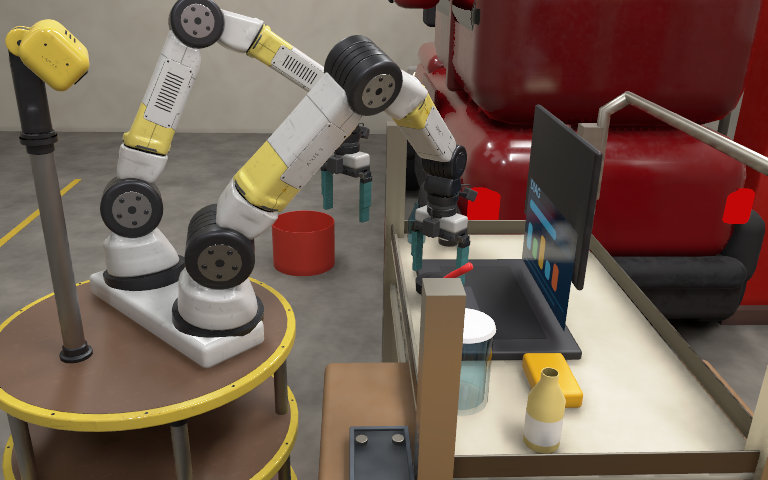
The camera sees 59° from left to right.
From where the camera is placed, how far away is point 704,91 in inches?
103.67

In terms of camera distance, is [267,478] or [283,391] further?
[283,391]

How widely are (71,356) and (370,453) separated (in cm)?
56.6

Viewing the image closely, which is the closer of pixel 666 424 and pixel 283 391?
pixel 666 424

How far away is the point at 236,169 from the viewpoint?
5422mm

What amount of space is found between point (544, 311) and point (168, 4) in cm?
555.9

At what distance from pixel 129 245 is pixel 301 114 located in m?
0.492

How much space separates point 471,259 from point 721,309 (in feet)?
5.323

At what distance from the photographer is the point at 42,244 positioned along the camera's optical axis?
3.962 m

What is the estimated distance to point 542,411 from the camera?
1083 millimetres

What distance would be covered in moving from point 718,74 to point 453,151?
5.699 ft

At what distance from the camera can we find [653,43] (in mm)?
2553

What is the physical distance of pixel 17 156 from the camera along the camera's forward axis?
564.3 centimetres

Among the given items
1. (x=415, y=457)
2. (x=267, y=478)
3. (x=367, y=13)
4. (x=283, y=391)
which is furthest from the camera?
(x=367, y=13)

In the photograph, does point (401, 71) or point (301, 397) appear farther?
point (301, 397)

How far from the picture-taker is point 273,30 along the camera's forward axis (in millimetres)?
6192

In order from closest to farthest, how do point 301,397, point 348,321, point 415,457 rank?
1. point 415,457
2. point 301,397
3. point 348,321

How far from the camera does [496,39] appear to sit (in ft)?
8.427

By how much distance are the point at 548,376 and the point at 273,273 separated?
272.3cm

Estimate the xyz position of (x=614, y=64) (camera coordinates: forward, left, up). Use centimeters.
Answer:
(257.6, -87.2, 66.4)

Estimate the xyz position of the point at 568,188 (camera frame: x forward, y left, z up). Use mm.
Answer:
(1377, -373, 104)

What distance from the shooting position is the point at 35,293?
339.4cm

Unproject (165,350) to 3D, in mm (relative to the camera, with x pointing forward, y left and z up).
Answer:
(1262, 405, -205)
